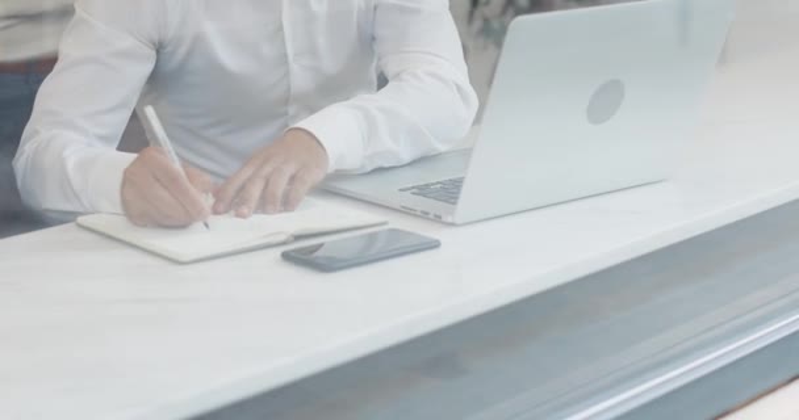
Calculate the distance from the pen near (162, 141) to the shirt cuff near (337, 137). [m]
0.24 metres

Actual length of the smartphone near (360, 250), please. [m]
0.13 metres

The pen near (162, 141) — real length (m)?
0.13 metres

